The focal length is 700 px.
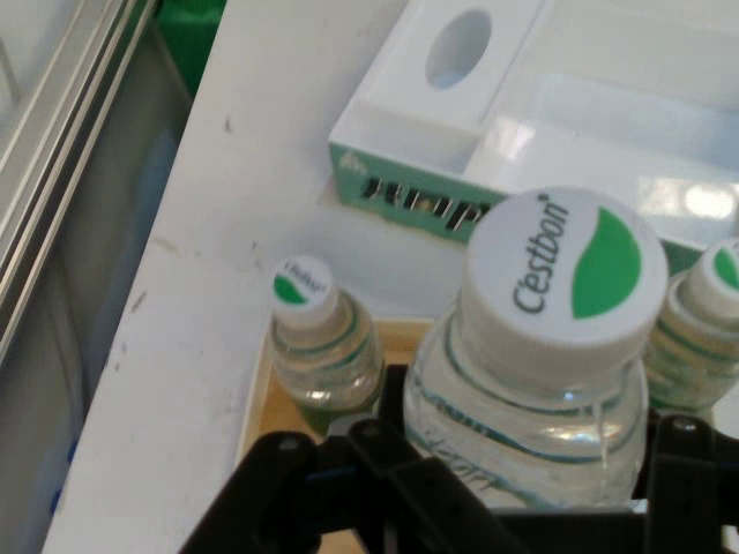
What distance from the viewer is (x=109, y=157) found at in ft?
2.730

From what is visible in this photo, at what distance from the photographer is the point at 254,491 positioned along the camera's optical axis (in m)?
0.120

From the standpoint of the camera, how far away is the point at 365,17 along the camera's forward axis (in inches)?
26.71

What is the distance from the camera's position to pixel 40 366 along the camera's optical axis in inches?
29.11

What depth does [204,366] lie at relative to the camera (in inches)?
20.37

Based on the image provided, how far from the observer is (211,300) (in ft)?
1.789

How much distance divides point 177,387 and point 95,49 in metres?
0.395

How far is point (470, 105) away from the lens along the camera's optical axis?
50.7 centimetres

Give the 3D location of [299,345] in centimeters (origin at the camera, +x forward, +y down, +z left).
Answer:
(33.5, 3.3, 3.4)

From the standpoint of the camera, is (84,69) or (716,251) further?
(84,69)

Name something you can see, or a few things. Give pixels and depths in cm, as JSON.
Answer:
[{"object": "bottle", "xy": [319, 346], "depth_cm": 33.6}]

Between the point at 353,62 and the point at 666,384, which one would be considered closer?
the point at 666,384

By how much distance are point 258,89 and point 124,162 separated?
29.7 cm

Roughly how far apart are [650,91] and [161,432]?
472mm

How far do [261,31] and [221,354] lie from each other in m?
0.343

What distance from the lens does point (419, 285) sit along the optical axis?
52.9cm

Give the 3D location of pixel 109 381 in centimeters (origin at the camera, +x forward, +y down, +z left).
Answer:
(52.1, 7.8, 19.3)

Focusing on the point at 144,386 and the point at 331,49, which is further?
the point at 331,49
